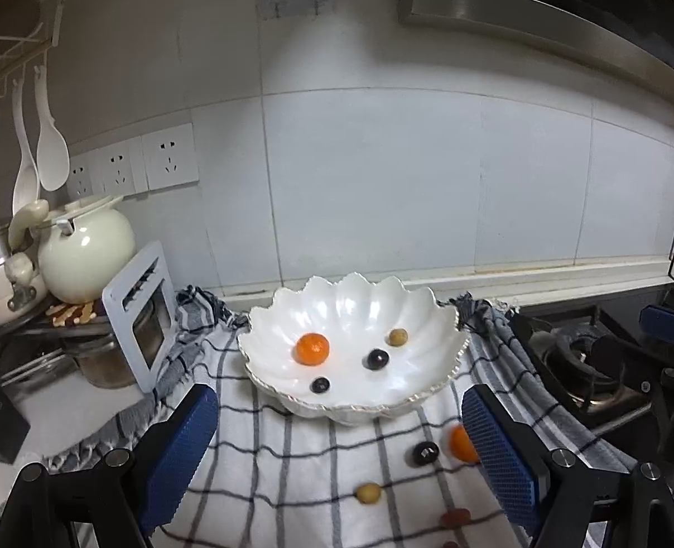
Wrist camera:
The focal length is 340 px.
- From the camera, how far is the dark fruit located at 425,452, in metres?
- About 0.294 metres.
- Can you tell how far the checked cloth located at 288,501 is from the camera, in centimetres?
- The checked cloth located at 288,501 sits about 27.0 centimetres away.
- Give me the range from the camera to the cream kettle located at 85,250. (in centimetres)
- I'd say 34.9 centimetres.
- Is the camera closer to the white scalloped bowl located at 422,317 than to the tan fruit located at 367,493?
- No
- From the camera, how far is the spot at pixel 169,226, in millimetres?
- Somewhere near 499 millimetres.
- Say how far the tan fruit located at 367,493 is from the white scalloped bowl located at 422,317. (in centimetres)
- Just about 27.7 centimetres.
